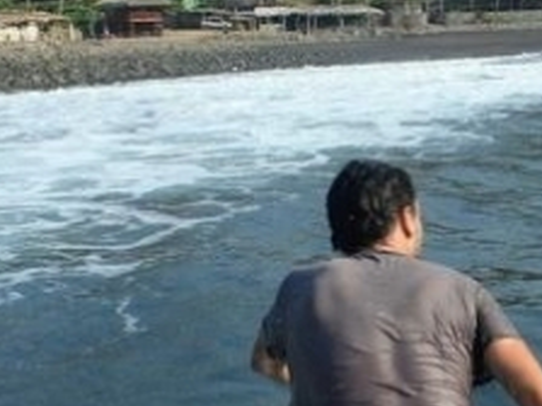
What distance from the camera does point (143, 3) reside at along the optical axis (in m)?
76.4

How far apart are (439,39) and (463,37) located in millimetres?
2044

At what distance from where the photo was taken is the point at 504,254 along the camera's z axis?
48.0 ft

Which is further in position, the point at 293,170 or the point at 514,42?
the point at 514,42

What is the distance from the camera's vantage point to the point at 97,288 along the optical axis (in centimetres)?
1387

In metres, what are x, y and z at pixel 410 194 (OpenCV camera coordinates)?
(0.39, -0.02, 3.56)

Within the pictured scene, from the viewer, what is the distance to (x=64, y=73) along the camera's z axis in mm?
50872

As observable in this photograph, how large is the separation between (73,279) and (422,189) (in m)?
7.58

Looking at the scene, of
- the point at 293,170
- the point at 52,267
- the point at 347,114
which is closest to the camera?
the point at 52,267

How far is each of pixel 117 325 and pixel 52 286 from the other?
6.80 ft

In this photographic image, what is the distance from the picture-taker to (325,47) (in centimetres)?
6679

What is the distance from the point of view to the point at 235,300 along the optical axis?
42.6ft

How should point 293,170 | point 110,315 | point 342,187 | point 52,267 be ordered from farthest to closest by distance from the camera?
1. point 293,170
2. point 52,267
3. point 110,315
4. point 342,187

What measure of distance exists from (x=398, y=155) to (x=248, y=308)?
12698 mm

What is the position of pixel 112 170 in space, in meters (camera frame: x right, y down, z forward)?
(-2.77, -0.57, 23.67)

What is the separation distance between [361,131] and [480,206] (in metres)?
11.0

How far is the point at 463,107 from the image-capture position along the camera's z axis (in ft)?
110

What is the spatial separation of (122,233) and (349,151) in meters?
9.15

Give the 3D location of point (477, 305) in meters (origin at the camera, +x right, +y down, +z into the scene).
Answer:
(0.56, 0.28, 3.40)

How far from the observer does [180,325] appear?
12123mm

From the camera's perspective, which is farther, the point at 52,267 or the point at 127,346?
the point at 52,267

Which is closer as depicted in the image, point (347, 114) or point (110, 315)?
point (110, 315)

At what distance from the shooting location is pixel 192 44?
70345 mm
